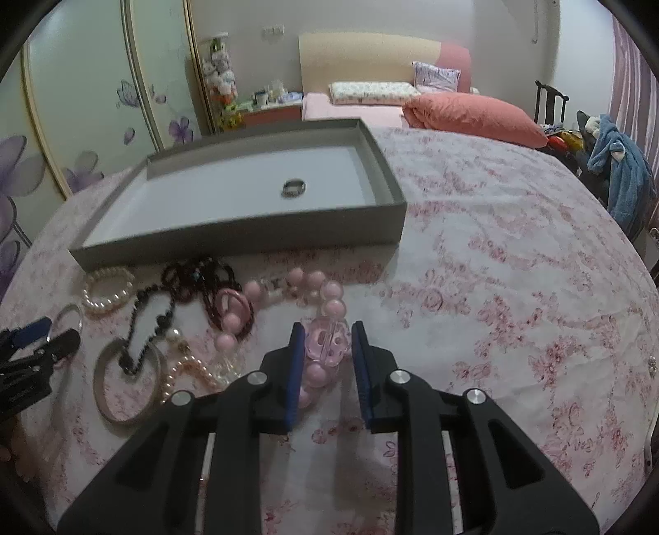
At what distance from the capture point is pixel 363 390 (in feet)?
0.24

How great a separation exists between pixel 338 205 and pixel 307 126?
0.522ft

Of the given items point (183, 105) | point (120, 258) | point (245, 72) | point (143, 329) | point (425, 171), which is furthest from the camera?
point (245, 72)

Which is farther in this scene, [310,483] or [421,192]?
[421,192]

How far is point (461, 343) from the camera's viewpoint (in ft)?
0.41

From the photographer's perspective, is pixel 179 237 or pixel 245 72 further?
pixel 245 72

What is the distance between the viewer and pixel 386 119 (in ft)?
4.09

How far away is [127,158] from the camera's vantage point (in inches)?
37.81

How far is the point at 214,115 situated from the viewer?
174.8 cm

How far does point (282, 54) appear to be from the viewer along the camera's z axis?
4.908ft

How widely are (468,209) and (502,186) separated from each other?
0.299 feet

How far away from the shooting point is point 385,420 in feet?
0.20

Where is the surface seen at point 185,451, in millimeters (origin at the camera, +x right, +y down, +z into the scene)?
(-37, 47, 45)

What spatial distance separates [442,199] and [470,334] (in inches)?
5.41

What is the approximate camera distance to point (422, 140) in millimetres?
315

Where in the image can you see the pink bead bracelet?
[324, 329]

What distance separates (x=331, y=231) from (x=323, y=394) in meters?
0.10

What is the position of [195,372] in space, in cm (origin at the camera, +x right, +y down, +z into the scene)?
(-7.7, 6.0, 12.3)
